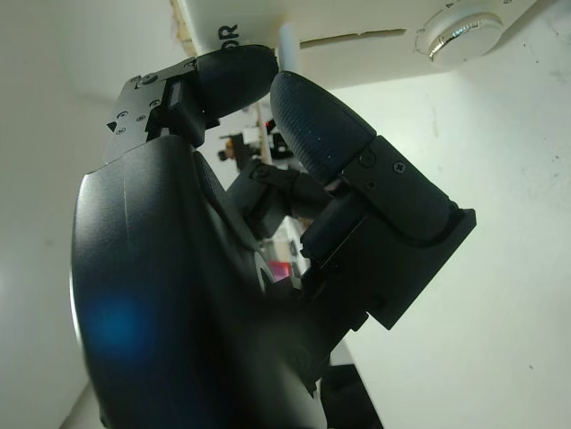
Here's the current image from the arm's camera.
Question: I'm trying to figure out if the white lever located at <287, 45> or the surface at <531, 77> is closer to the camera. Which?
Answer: It looks like the white lever located at <287, 45> is nearer.

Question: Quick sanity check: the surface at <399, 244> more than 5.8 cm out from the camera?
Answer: Yes

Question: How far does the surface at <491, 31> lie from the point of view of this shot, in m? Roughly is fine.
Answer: Estimated at 0.12 m.

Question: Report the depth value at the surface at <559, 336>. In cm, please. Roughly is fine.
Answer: The surface at <559, 336> sits about 16 cm away.

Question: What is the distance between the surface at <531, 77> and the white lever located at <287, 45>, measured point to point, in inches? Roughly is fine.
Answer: Somewhere around 6 in.

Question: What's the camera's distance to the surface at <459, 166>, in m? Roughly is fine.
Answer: I'd estimate 0.22 m.

